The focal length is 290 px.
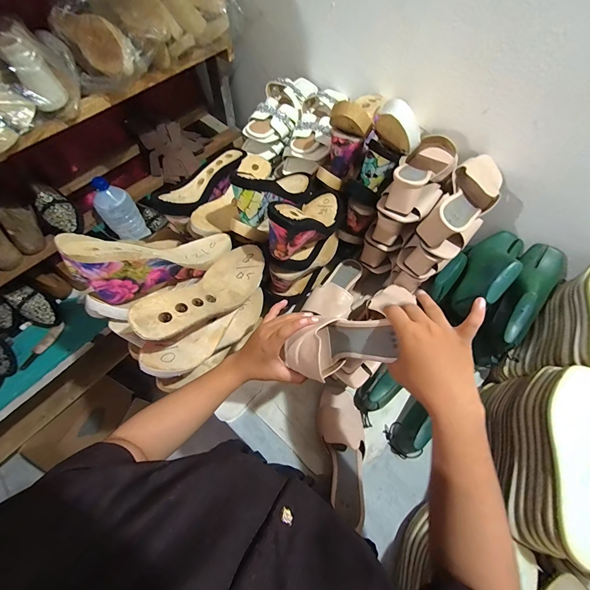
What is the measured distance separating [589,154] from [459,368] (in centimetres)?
46.8

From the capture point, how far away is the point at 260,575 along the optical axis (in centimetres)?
19.9

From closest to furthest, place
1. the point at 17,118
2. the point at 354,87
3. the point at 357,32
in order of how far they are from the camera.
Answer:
the point at 17,118, the point at 357,32, the point at 354,87

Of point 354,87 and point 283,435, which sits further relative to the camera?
point 354,87

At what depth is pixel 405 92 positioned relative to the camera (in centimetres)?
60.6

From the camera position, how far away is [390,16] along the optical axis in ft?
1.81

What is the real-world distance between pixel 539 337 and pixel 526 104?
16.23 inches

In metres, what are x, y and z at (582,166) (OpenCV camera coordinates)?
(0.480, -0.215, 0.485)

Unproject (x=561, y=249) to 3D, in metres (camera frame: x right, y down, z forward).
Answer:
(0.539, -0.092, 0.588)

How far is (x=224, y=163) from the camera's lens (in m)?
0.64

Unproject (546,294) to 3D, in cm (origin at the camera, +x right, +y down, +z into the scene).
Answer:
(49.4, -0.1, 57.0)

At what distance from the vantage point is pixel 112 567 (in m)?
0.18

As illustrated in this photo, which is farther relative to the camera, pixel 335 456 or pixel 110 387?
pixel 110 387

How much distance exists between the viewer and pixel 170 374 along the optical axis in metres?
0.40

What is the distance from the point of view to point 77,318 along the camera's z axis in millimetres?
835

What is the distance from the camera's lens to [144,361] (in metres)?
0.38

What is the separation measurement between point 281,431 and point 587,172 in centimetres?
70.8

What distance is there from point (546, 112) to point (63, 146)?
1.06 meters

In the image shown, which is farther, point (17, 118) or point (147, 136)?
point (147, 136)

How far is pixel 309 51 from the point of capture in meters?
0.67

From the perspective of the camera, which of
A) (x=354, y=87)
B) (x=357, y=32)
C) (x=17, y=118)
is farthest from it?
(x=354, y=87)

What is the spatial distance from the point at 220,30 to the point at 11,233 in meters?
0.67

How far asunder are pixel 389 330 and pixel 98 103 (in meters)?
0.73
